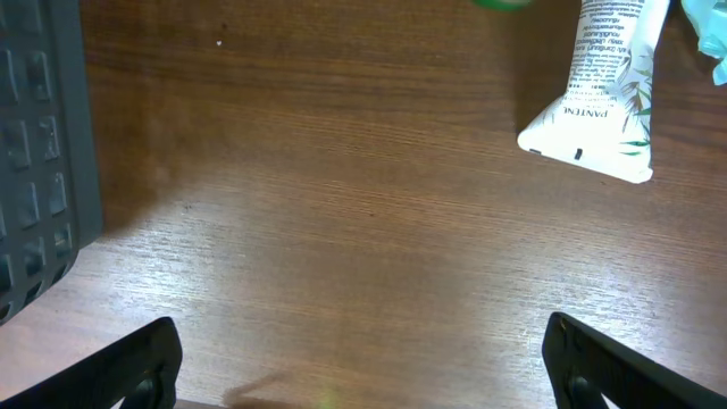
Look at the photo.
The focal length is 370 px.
Query: Tell me the distance between the camera and the point at x=539, y=247. A rough figure will do. Reply in plain English.
Result: The point at x=539, y=247 sits about 27 centimeters away.
Query: Tell me the distance between the camera and the point at x=164, y=359. A rough figure will do. Reply in plain English.
Result: The point at x=164, y=359 sits about 9 centimeters away.
Query: Tell me the distance between the camera and the point at x=566, y=273. A rough figure will do. Reply in plain English.
Result: The point at x=566, y=273 sits about 28 centimeters away.
Query: Tell me the distance between the camera and the point at x=247, y=303. A rough figure will do. Reply in plain English.
Result: The point at x=247, y=303 sits about 32 centimeters away.
